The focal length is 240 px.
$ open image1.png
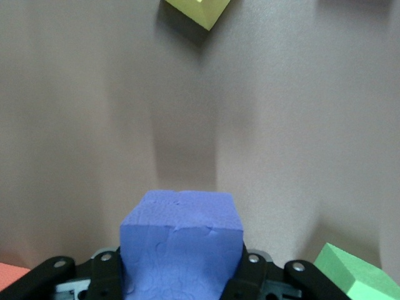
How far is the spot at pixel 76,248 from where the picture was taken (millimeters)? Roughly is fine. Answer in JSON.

{"estimate_mm": 283}

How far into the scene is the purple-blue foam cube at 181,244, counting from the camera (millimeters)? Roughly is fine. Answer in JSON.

{"estimate_mm": 111}

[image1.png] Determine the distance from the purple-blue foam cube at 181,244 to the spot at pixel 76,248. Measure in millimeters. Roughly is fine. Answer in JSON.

{"estimate_mm": 232}

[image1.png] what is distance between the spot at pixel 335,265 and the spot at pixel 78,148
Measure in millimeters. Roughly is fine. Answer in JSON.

{"estimate_mm": 282}

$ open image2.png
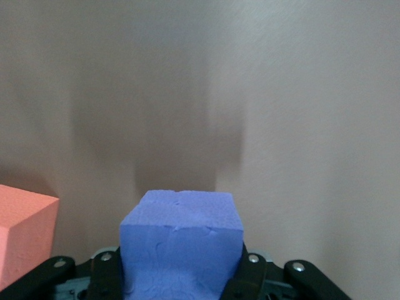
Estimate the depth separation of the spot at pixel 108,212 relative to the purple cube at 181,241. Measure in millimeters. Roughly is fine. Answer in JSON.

{"estimate_mm": 109}

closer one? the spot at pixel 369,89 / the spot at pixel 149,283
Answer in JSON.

{"estimate": "spot at pixel 149,283"}

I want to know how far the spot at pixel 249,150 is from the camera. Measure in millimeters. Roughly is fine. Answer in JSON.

{"estimate_mm": 207}

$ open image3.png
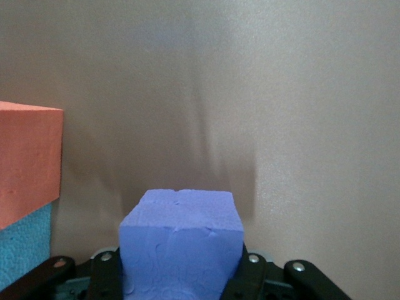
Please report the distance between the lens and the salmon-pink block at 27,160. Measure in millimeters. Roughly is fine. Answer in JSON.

{"estimate_mm": 132}

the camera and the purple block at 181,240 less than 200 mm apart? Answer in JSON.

{"estimate": true}

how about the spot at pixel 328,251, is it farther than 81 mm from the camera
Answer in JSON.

{"estimate": true}

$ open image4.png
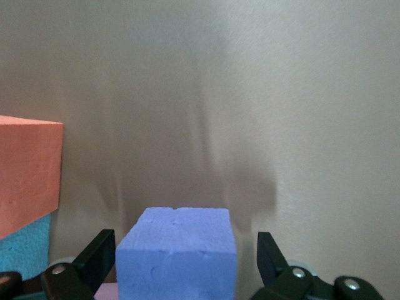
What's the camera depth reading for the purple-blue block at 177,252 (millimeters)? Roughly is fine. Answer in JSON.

{"estimate_mm": 107}

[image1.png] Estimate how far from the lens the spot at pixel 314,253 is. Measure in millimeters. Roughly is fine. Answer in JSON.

{"estimate_mm": 246}

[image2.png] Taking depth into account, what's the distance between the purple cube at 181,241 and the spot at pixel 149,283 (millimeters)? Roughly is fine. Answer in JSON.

{"estimate_mm": 25}

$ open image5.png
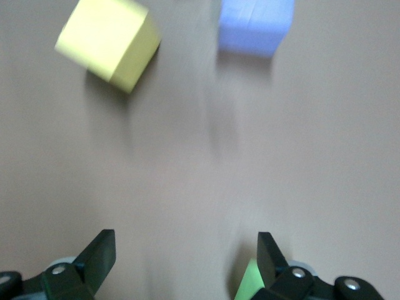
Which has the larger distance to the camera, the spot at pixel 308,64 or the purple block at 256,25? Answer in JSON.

{"estimate": "spot at pixel 308,64"}

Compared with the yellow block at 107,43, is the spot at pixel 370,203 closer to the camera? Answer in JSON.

{"estimate": false}

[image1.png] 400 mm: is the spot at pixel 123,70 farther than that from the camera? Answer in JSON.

{"estimate": false}

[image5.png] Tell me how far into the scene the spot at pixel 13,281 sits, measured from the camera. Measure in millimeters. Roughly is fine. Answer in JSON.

{"estimate_mm": 96}

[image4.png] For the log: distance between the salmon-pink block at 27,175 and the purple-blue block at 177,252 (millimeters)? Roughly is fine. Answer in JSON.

{"estimate_mm": 99}

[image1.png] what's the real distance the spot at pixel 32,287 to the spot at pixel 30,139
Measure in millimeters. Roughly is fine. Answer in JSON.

{"estimate_mm": 234}

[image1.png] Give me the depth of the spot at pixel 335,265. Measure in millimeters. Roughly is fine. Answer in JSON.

{"estimate_mm": 215}

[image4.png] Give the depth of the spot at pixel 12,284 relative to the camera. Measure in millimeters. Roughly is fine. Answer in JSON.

{"estimate_mm": 95}

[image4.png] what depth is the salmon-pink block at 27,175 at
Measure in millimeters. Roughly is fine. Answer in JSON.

{"estimate_mm": 138}

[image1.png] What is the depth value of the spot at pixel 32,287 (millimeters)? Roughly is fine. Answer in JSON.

{"estimate_mm": 92}

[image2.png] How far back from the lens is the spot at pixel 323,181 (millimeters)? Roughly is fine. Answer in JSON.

{"estimate_mm": 209}

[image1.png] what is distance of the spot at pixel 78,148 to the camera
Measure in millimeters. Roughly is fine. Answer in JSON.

{"estimate_mm": 267}

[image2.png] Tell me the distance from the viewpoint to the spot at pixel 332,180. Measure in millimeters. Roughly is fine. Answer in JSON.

{"estimate_mm": 208}

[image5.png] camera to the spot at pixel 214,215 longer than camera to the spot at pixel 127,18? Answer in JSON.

{"estimate": true}

